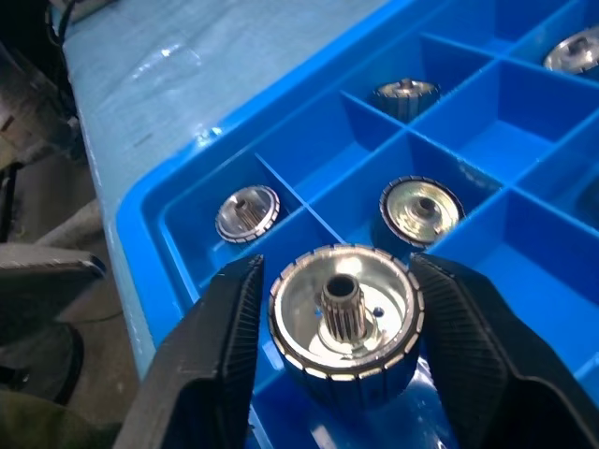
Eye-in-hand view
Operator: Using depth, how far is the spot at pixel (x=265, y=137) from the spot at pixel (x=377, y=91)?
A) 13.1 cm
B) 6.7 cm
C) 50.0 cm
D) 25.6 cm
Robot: B
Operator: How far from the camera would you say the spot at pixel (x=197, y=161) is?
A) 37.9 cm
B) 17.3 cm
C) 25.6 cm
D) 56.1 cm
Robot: B
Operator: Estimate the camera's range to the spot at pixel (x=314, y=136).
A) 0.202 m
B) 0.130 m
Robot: A
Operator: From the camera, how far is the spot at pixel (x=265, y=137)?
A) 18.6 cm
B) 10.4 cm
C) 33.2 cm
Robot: A
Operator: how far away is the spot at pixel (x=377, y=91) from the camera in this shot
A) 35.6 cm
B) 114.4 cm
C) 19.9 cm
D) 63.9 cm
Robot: C
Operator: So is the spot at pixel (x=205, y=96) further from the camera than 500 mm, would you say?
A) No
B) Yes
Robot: A
